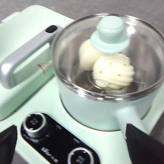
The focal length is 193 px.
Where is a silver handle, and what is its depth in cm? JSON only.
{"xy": [23, 55], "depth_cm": 29.6}
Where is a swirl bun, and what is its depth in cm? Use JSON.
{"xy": [114, 72], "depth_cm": 25.9}
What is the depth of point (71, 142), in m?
0.278
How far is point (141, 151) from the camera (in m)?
0.099
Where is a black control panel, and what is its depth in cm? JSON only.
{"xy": [59, 147], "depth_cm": 27.5}
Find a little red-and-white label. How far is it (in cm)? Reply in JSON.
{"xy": [43, 67], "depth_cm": 32.9}
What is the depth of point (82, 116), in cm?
27.3
